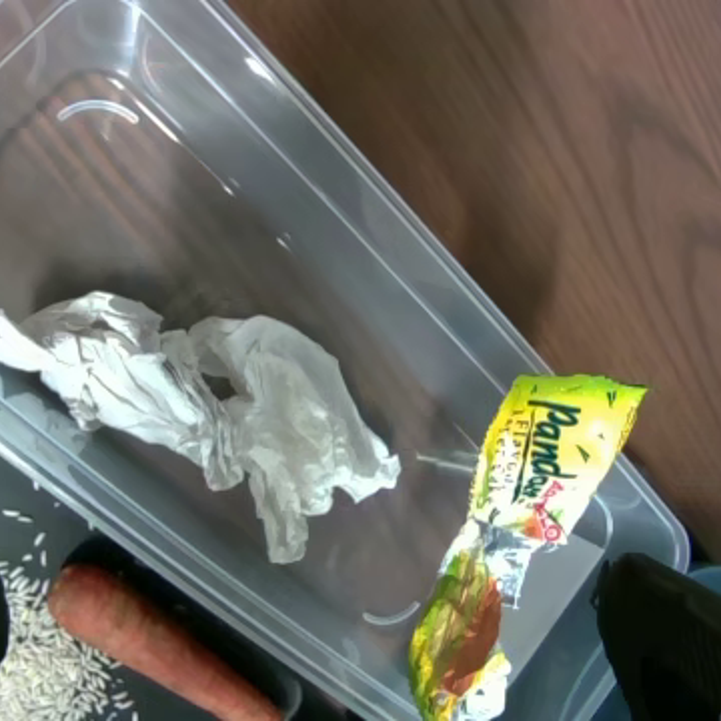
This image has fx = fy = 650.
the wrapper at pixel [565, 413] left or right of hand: Right.
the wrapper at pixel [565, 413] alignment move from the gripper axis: Right 9.5 cm, then down 4.5 cm.
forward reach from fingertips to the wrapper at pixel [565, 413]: 12.7 cm.
